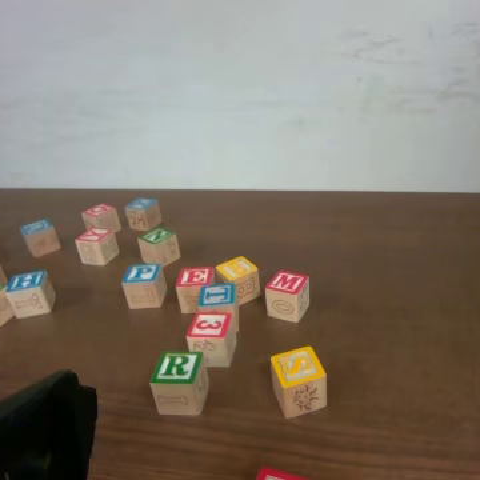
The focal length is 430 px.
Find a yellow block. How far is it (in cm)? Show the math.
Pixel: (296, 366)
Opposite edges: (277, 372), (318, 360)
Size in pixels = √((318 − 277)² + (372 − 360)²) = 43 px
Actual size ≈ 2.9 cm
Distance = focal length × actual size / size in pixels = 430 × 2.9 / 43 = 29.0 cm
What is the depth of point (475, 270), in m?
0.438
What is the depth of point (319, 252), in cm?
48.3
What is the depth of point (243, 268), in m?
0.402
